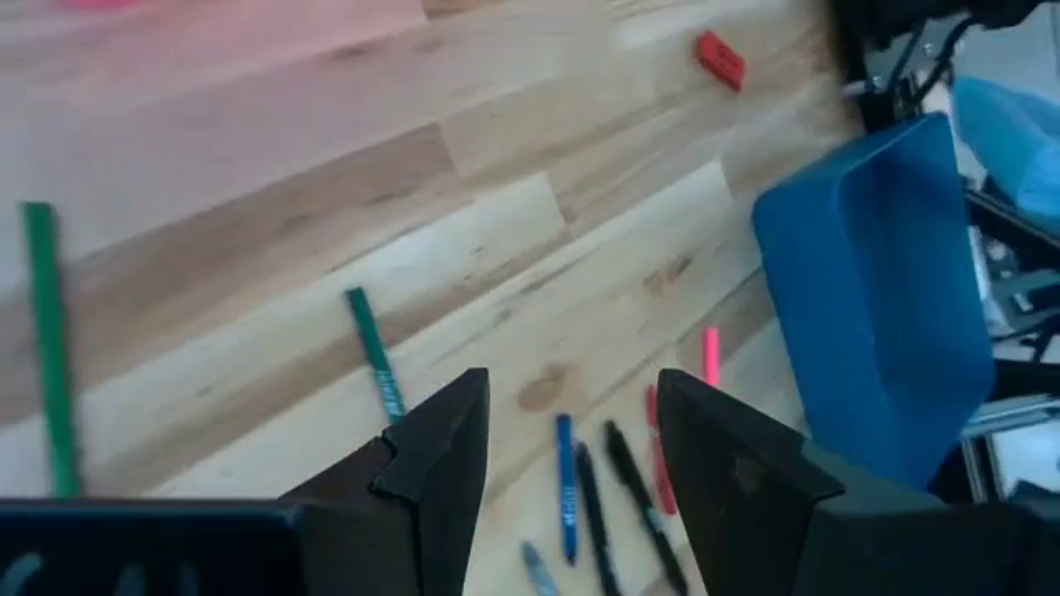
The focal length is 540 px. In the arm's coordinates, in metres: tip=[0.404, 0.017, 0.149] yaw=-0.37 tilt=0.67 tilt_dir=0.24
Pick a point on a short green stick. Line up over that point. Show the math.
Short green stick: pixel (373, 351)
Spot straight below the gripper: (365, 350)
Gap right in the image ≈ 0.003 m
Gap up in the image ≈ 0.000 m
Image right, in the arm's axes = (cos(yaw), sin(yaw)) = (cos(-0.37), sin(-0.37)) = (0.932, -0.362)
Image up, in the arm's axes = (-sin(yaw), cos(yaw)) = (0.362, 0.932)
Move = gap right × image right + gap up × image up = 0.003 × (0.932, -0.362) + 0.000 × (0.362, 0.932) = (0.003, -0.001) m
New position = tip + move = (0.404, 0.017) + (0.003, -0.001) = (0.407, 0.016) m
Distance to move = √(0.003² + (-0.001)²) = 0.003 m
Lined up before the move (within 0.02 m)? 0.003 < 0.02, so yes
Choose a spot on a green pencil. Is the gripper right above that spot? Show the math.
Green pencil: pixel (47, 346)
Spot straight below the gripper: (365, 350)
Gap right in the image ≈ -0.112 m
Gap up in the image ≈ 0.006 m
Image right, in the arm's axes = (cos(yaw), sin(yaw)) = (cos(-0.37), sin(-0.37)) = (0.932, -0.362)
Image up, in the arm's axes = (-sin(yaw), cos(yaw)) = (0.362, 0.932)
Move = gap right × image right + gap up × image up = -0.112 × (0.932, -0.362) + 0.006 × (0.362, 0.932) = (-0.102, 0.046) m
New position = tip + move = (0.404, 0.017) + (-0.102, 0.046) = (0.302, 0.063) m
Distance to move = √((-0.102)² + 0.046²) = 0.112 m
Lined up (within 0.02 m)? 0.112 ≥ 0.02, so no
